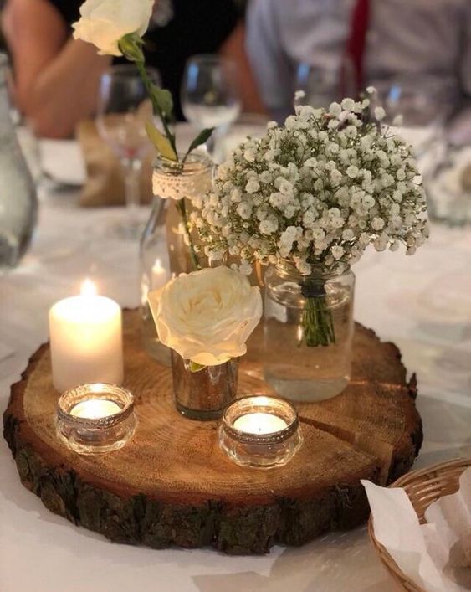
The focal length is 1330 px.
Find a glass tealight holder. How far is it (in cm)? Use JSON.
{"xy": [260, 432], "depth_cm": 98.8}
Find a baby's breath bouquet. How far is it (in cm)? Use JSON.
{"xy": [316, 198], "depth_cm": 93.3}
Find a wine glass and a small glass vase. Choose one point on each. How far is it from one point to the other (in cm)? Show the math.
Wine glass: pixel (126, 133), depth ≈ 143.7 cm
Small glass vase: pixel (168, 238), depth ≈ 112.0 cm
Offset in the image plane ≈ 14.1 cm
Depth offset = 143.7 − 112.0 = 31.7 cm
Total distance = √(offset in the image plane² + depth offset²) = √(14.1² + 31.7²) = 34.7 cm
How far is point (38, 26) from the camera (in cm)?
203.2
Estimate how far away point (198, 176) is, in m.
1.03
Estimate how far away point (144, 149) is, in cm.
144.1
